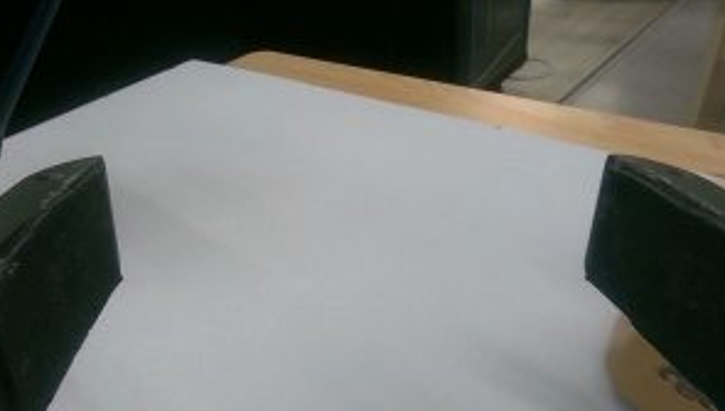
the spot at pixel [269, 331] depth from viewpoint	271mm.
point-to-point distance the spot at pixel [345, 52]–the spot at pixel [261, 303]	1363mm.
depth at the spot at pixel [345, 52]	1556mm.
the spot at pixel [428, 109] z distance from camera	513mm.
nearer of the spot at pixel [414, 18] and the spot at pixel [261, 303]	The spot at pixel [261, 303].
